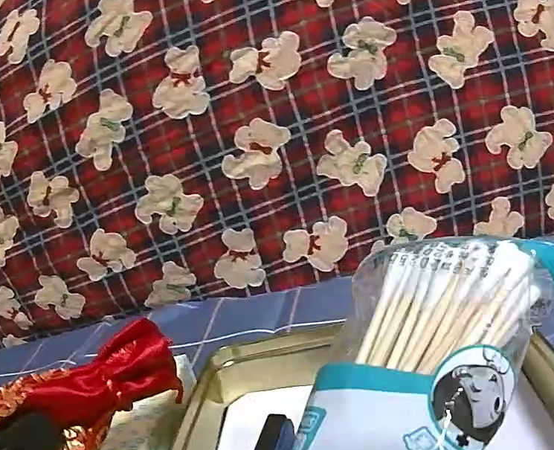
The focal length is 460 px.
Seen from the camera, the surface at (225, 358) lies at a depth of 11.1 in.
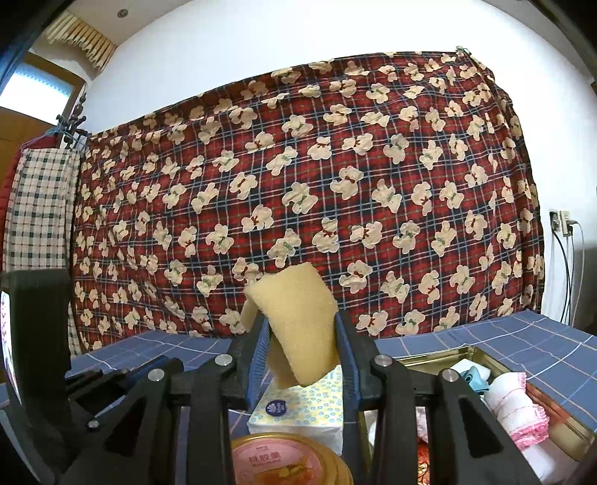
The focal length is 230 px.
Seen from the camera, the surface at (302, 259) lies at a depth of 19.6 in.
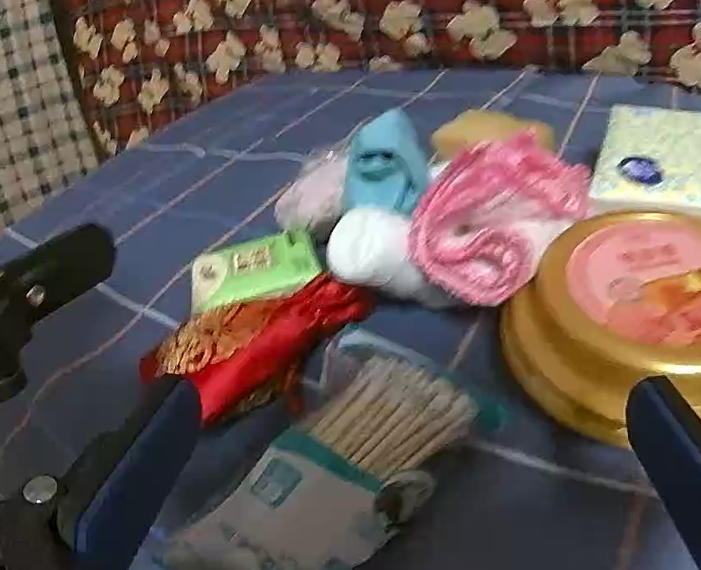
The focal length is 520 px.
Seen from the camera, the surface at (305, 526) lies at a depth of 5.4 in.
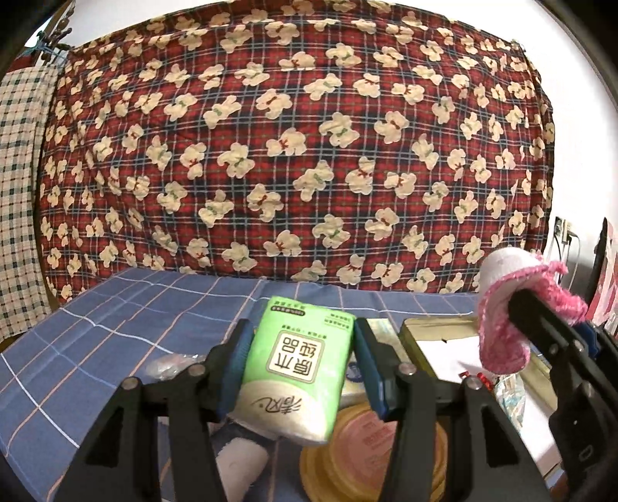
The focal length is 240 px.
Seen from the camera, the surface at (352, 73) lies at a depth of 14.6 in.
